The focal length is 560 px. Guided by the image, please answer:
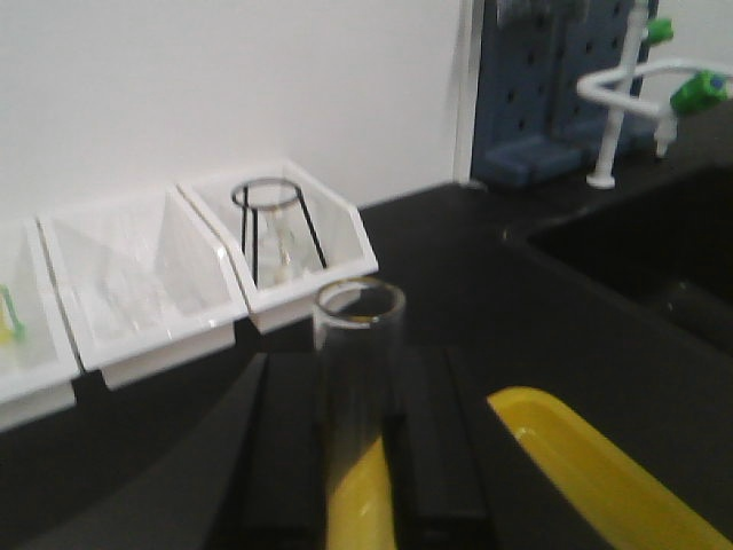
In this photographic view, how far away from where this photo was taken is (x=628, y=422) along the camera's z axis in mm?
517

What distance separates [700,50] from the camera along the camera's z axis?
1192 mm

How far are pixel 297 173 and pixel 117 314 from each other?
279mm

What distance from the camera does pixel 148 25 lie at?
62.2cm

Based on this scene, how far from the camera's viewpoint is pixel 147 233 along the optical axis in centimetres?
70.9

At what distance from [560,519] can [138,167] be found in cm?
68.9

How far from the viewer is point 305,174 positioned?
739 millimetres

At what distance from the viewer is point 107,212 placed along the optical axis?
675 mm

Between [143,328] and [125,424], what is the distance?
13.2 cm

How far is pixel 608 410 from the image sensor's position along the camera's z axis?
1.736ft

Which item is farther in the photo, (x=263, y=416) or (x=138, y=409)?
(x=138, y=409)

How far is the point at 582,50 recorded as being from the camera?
37.76 inches

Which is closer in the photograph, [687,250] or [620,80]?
[620,80]

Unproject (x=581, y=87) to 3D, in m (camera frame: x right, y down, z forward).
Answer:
(0.313, -0.227, 0.784)

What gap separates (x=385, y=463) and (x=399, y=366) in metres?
0.017

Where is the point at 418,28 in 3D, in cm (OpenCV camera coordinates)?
(9.2, -31.8, 80.5)

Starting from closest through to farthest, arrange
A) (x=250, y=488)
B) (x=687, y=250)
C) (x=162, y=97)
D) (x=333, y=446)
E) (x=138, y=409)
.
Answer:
(x=250, y=488) → (x=333, y=446) → (x=138, y=409) → (x=162, y=97) → (x=687, y=250)

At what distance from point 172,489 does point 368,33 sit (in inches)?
30.27

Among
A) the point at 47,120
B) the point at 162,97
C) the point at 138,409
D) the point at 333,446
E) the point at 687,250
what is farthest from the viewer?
the point at 687,250

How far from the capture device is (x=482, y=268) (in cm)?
73.2

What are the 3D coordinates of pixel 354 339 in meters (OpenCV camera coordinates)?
(0.000, 0.016, 0.102)

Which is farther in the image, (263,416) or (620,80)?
(620,80)

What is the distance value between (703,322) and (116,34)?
3.391 feet
